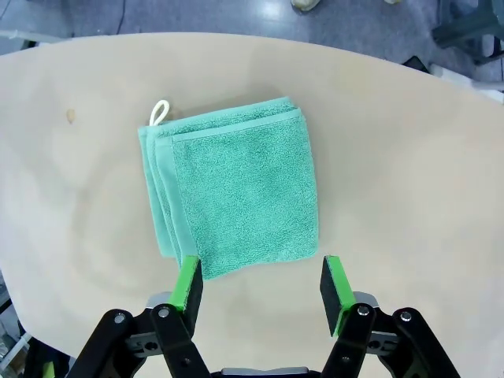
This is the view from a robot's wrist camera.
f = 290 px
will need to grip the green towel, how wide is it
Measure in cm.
18.3
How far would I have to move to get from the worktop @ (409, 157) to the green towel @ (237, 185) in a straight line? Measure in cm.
19.9
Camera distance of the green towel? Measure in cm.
29.7
